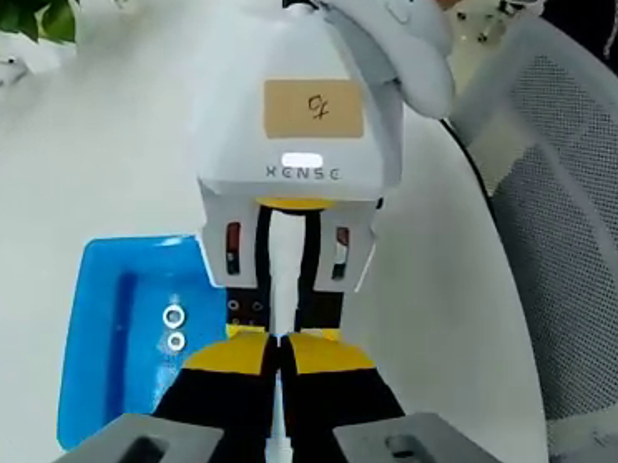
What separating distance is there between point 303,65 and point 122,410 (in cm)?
26.7

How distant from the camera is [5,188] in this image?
1.076ft

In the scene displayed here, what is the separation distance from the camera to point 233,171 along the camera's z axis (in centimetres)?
8.7

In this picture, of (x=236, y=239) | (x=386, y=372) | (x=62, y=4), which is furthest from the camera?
(x=62, y=4)

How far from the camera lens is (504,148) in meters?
0.356

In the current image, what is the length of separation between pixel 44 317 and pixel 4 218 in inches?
6.38

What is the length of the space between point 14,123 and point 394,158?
23.34 inches

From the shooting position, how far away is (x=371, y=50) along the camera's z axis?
0.277ft

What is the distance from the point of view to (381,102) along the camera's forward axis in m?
0.093

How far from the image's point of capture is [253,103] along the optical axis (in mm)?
83

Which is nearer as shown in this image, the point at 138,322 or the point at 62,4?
the point at 138,322

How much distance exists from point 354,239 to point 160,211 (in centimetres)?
22.1

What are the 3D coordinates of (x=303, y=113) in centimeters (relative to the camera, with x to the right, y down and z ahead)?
(-0.1, -2.9, 8.3)

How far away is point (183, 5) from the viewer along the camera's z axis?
56.1cm

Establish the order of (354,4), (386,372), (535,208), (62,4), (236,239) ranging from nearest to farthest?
(354,4) → (236,239) → (386,372) → (535,208) → (62,4)

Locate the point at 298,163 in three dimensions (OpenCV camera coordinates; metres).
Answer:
(-0.003, -0.017, 0.086)

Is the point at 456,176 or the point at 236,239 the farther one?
the point at 456,176

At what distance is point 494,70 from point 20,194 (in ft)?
1.877

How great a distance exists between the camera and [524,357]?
0.781 feet

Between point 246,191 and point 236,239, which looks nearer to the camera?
point 246,191

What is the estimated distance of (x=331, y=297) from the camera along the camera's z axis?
175 millimetres

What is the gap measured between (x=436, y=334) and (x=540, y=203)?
181mm

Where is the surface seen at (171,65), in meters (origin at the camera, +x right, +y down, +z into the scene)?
(-0.199, -0.239, 0.442)
